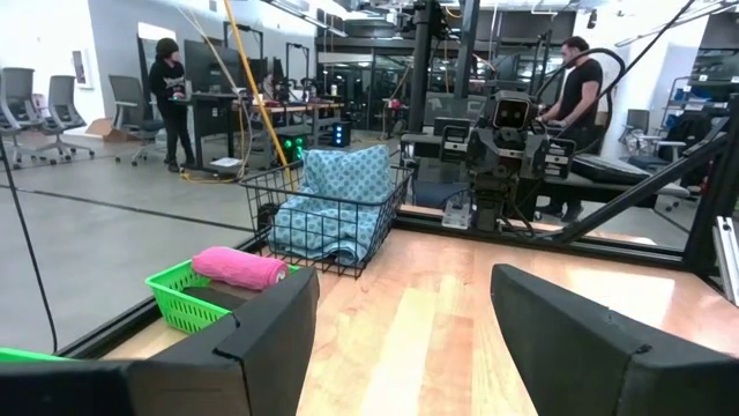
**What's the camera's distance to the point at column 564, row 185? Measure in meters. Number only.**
1.050

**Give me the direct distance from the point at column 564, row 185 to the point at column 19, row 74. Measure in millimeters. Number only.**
5711

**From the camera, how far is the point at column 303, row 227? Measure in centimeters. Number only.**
59.8

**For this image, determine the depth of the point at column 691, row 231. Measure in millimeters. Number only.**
642

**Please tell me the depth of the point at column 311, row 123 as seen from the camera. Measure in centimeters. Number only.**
523.9

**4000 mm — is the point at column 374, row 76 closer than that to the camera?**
no

